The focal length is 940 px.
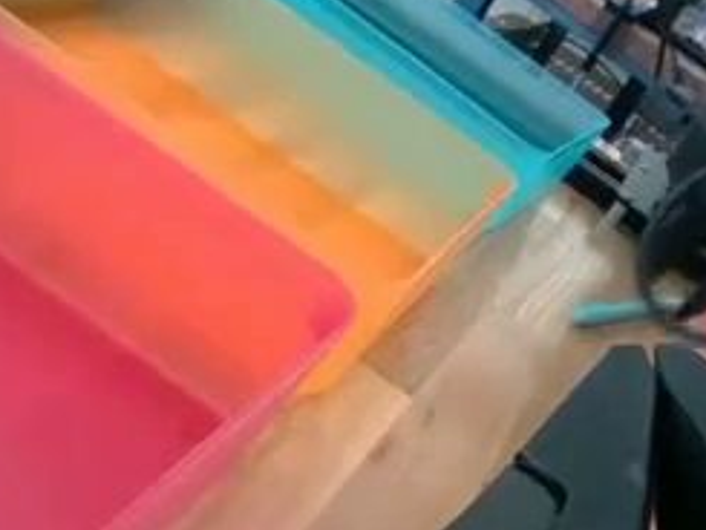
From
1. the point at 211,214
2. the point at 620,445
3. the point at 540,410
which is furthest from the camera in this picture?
the point at 540,410

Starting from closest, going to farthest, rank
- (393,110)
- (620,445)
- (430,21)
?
(620,445) → (393,110) → (430,21)

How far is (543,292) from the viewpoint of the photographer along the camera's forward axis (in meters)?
0.556

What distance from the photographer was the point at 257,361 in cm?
34.3

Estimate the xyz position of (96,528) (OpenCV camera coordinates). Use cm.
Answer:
(-7.0, 7.4, 29.1)

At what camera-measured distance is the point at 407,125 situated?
20.26 inches

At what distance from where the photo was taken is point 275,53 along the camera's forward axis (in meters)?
0.533

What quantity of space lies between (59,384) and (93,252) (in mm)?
52

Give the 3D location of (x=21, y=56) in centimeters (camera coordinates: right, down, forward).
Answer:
(-10.8, -7.1, 34.5)

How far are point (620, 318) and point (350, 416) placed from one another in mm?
263

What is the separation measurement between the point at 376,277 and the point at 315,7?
0.207 m

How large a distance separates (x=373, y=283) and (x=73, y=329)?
0.526 ft

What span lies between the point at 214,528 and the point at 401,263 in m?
0.221

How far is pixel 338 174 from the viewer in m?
0.536

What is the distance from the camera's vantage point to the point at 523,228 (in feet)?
2.039

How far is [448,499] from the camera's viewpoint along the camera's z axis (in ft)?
1.204

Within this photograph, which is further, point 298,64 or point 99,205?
point 298,64

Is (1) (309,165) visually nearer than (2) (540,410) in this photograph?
No

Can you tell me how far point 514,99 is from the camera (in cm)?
74.3

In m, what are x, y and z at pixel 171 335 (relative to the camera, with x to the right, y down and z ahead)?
(-0.061, 0.025, 0.354)

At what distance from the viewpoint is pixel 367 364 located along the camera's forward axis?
414 millimetres

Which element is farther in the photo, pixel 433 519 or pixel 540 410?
pixel 540 410

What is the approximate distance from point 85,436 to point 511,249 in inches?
12.99
